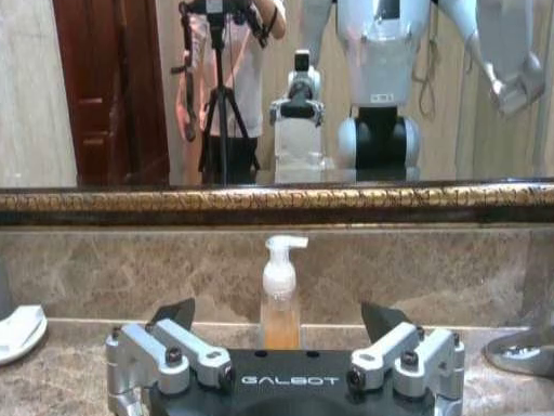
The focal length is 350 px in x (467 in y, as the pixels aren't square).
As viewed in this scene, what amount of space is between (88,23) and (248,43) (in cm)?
83.9

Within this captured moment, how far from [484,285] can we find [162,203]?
494mm

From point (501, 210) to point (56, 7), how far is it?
1.228 m

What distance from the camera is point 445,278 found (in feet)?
1.788

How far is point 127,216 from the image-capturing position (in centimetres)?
53.6

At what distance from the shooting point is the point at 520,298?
1.792 ft

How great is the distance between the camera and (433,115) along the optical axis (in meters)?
1.999

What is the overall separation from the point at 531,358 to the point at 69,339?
664 millimetres

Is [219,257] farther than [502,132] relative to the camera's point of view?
No

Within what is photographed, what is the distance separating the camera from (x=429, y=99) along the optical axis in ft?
6.367

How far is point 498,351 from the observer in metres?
0.493

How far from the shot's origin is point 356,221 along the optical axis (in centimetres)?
53.2

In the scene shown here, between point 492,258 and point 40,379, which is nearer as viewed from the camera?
point 40,379

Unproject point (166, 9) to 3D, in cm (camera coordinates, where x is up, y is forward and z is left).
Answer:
(75.5, 172.1, 56.6)

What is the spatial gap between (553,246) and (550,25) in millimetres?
2034

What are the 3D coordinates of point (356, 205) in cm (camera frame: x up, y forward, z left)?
(0.3, 51.5, -11.4)

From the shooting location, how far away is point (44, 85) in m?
1.004

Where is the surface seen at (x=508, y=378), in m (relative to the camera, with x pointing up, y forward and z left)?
(-0.168, 0.477, -0.302)

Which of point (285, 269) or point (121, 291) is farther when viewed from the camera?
point (121, 291)

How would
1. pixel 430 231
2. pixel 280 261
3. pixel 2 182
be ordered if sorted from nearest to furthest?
pixel 280 261 → pixel 430 231 → pixel 2 182

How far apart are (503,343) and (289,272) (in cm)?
30.9

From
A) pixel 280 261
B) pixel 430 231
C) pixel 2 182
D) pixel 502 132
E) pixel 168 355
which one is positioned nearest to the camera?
pixel 168 355

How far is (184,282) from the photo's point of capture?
0.562 m
